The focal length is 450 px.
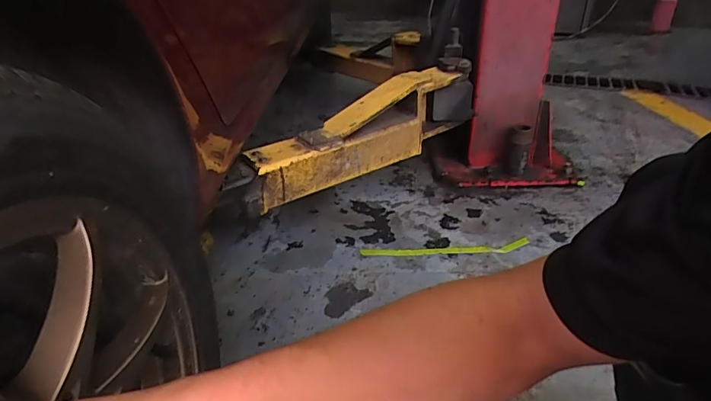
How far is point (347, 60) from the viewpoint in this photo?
1637 mm

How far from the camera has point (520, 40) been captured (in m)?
1.115

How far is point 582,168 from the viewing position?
1283 millimetres

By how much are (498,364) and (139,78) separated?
49.4 cm

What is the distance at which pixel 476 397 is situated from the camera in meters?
0.290

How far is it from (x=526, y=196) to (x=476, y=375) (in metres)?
0.969

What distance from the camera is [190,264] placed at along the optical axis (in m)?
0.506

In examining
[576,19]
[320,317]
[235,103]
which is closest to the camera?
[320,317]

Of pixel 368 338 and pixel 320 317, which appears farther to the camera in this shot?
pixel 320 317

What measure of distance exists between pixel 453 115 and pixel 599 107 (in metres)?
0.854

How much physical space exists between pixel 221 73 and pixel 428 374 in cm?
141.8

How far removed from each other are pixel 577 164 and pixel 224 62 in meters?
1.131

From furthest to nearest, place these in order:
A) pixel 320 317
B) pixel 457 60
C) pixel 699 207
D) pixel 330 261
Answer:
1. pixel 457 60
2. pixel 330 261
3. pixel 320 317
4. pixel 699 207

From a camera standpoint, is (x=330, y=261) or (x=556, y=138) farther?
(x=556, y=138)

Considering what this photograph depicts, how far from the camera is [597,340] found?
0.267 m

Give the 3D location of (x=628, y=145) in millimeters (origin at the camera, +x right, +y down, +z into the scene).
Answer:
(857, -173, 1416)

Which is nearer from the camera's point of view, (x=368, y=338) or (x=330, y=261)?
(x=368, y=338)

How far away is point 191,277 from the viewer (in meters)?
0.505

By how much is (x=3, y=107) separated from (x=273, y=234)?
0.816 m

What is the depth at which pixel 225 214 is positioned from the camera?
2.842 ft

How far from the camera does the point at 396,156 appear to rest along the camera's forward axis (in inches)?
41.37

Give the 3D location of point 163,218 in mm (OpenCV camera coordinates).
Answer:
(-193, 18, 454)

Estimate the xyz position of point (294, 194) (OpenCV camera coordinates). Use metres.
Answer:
(-0.126, -0.013, 0.938)
